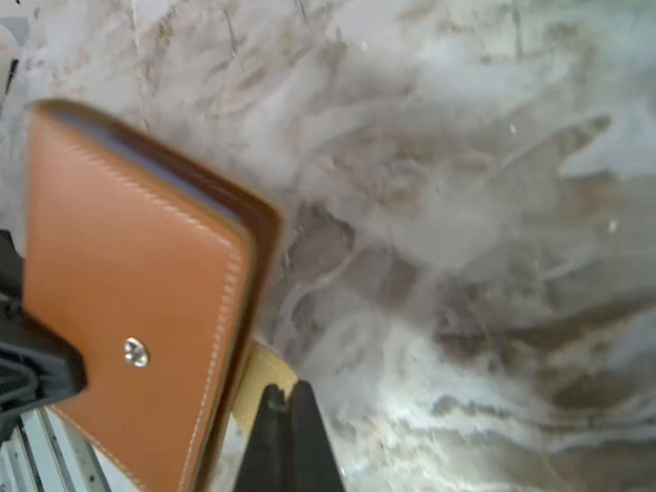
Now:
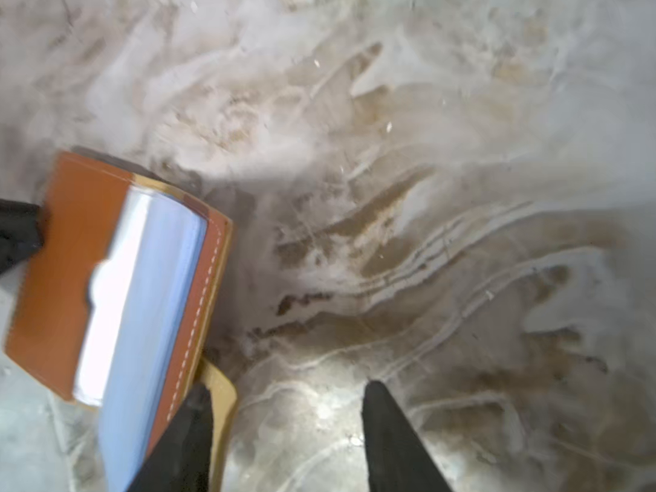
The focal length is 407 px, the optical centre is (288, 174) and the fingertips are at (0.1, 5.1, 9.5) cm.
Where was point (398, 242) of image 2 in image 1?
[613, 377]
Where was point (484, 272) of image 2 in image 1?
out of view
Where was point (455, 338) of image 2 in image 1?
out of view
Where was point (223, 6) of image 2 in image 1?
[398, 50]
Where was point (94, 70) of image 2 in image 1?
[252, 99]
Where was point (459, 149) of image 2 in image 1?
out of view
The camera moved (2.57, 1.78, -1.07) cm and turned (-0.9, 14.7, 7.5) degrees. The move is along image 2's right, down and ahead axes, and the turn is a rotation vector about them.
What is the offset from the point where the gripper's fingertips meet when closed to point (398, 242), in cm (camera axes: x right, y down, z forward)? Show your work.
Same point in image 1: (613, 377)
Lens distortion: small
Corrected for the turn = (613, 377) rotated by (0.9, -14.7, -7.5) degrees = (486, 308)
Disparity in x = 486 - 398 = 88 px
Pixels from centre = 486 - 288 = 198 px
Depth = (focal length * move right - pixels from centre * move ahead) / disparity = (407 * 2.57 - 198 * (-1.07)) / 88 = (1045.99 - (-211.86)) / 88 = 1257.85 / 88 = 14.3 cm
Right of the camera: about 3.9 cm
Down from the camera: about 2.2 cm
Offset = (right, down, depth) - fingertips = (3.9, 2.2, 14.3) - (0.1, 5.1, 9.5) = (3.8, -2.9, 4.8) cm
If I closed now, would that point be between the fingertips? no
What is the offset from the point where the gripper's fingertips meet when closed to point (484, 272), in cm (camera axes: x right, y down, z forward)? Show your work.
Same point in image 1: out of view, so can't triangulate
Depth by eye: about 13.1 cm
Right of the camera: about 6.3 cm
Down from the camera: about 3.0 cm
Offset = (right, down, depth) - fingertips = (6.3, 3.0, 13.1) - (0.1, 5.1, 9.5) = (6.2, -2.1, 3.6) cm
If I closed now, would that point be between the fingertips? no
